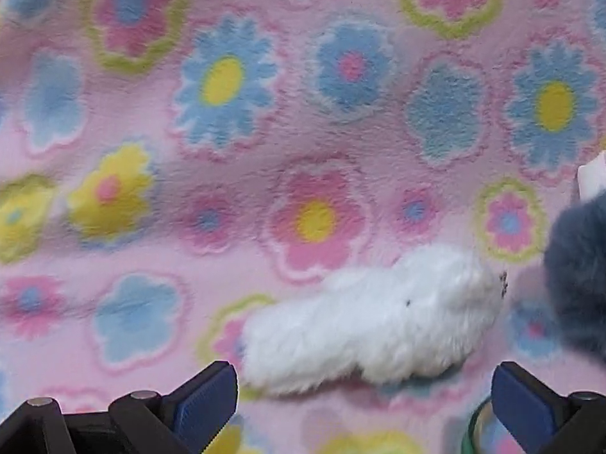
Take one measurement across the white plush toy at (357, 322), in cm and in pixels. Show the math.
True span ≈ 11.3 cm
Edge pixels: (243, 342), (503, 298)
Span in the image = √((503 − 243)² + (342 − 298)²) = 264 px
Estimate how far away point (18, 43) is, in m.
0.21
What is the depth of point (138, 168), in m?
0.23
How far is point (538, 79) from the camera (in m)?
0.25
